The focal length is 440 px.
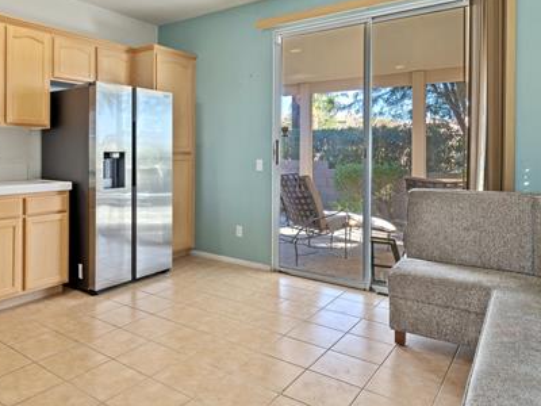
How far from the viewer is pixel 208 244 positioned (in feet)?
16.1

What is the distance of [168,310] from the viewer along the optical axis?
3325 millimetres

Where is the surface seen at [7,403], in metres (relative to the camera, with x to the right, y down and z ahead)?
(-1.27, 0.96, 2.01)

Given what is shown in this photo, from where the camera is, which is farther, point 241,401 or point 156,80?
point 156,80

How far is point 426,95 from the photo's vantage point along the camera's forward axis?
3.74 m

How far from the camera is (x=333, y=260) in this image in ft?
14.6

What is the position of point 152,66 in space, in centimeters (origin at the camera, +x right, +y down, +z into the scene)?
(-121, -137, 417)

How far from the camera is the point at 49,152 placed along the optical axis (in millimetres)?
3702

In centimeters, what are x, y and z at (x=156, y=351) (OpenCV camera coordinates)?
(-71, 88, 267)

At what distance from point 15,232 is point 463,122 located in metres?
3.51

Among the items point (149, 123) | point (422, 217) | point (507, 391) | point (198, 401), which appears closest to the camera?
point (507, 391)

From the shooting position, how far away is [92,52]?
3.79 m

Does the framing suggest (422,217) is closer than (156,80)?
Yes

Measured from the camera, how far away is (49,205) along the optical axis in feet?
11.0

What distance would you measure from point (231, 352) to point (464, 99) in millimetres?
2513

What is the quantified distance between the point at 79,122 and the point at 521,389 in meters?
3.27

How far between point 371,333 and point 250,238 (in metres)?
1.77

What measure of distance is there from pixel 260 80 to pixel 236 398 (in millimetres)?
3075

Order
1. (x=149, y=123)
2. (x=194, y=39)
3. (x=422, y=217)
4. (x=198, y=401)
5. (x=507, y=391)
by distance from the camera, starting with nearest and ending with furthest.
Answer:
(x=507, y=391)
(x=198, y=401)
(x=422, y=217)
(x=149, y=123)
(x=194, y=39)

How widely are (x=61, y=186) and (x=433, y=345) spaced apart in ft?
9.58

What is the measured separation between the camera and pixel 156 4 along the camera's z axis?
167 inches

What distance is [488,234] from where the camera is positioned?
303 centimetres

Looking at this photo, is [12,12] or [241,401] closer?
[241,401]
